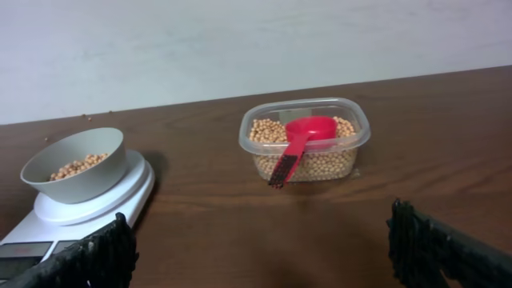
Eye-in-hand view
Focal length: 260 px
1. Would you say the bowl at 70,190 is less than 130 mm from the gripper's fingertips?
No
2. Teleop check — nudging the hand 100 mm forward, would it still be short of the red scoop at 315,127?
Yes
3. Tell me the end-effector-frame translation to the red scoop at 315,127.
Right: 78 mm; down: 50 mm; forward: 240 mm
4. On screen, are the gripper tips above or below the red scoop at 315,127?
Below
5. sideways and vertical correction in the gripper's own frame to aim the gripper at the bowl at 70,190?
Left: 210 mm; down: 100 mm
